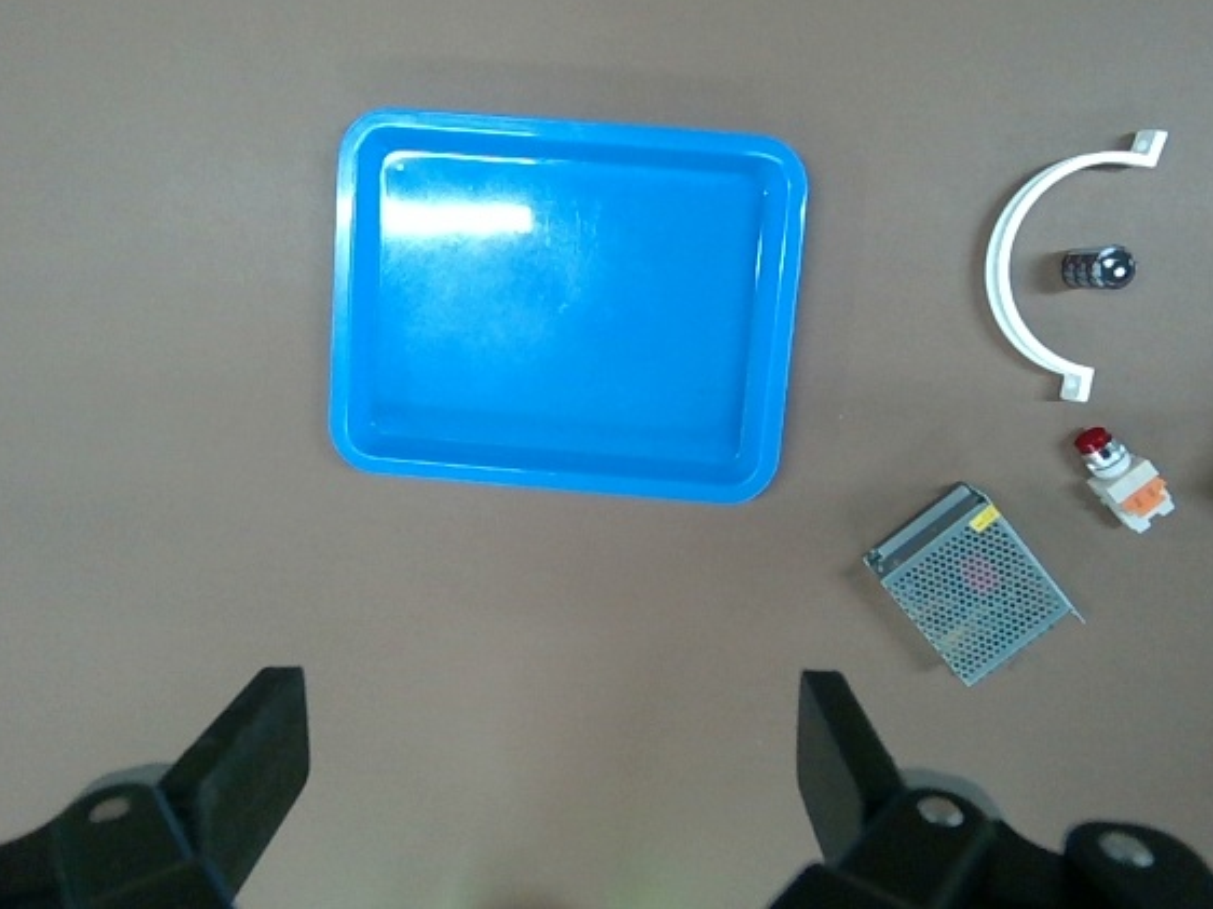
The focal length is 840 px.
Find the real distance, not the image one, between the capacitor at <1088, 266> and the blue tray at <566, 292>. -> approximately 372 mm
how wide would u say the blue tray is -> approximately 333 mm
